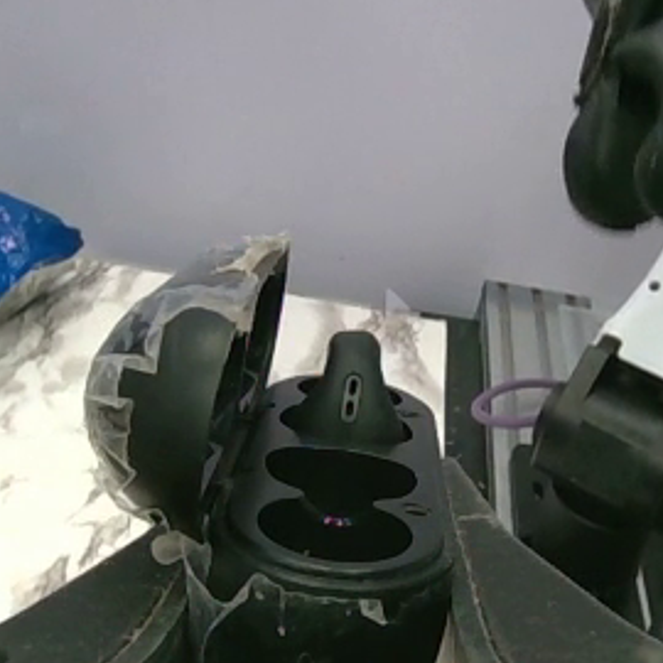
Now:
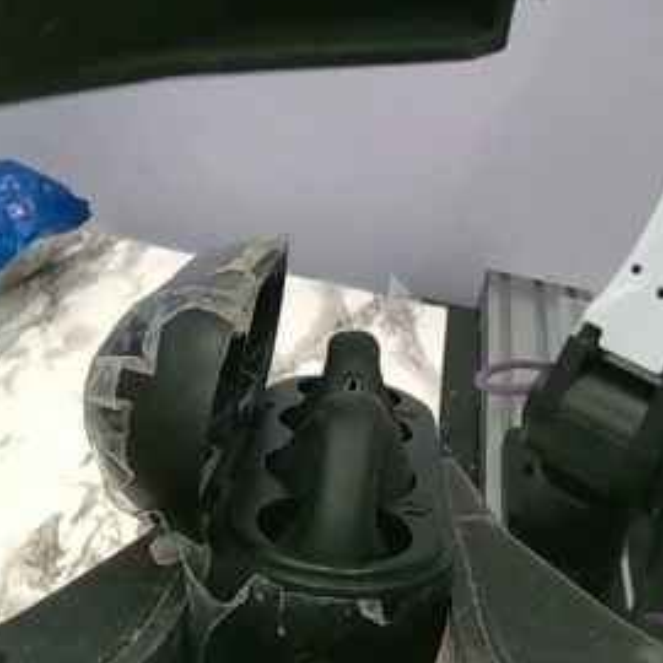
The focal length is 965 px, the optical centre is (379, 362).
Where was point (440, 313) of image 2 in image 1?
[440, 327]
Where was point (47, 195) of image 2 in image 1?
[38, 226]
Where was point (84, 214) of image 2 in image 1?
[77, 244]
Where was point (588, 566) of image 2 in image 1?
[602, 585]
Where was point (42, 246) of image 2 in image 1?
[35, 278]
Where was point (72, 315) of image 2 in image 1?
[68, 346]
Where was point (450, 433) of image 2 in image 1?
[457, 452]
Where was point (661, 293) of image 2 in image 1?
out of view
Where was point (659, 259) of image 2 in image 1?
out of view
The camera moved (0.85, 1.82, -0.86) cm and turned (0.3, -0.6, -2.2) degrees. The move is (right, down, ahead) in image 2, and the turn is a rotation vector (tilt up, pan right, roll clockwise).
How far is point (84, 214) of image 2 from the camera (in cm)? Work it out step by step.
Match in image 1: (77, 244)
Lens distortion: small
Corrected for the turn = (77, 244) rotated by (-0.3, 0.6, 2.2) degrees = (93, 238)
Shift in y = 238 - 214 = 24 px
Pixels from centre = 238 - 362 = -124 px
Depth = (focal length * move down - pixels from centre * move ahead) / shift = (965 * 1.82 - (-124) * (-0.86)) / 24 = (1756.3 - 106.64) / 24 = 1649.66 / 24 = 68.7 cm
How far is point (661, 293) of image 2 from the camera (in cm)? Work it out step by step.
Match in image 1: out of view, so can't triangulate
Depth by eye ≈ 47.1 cm
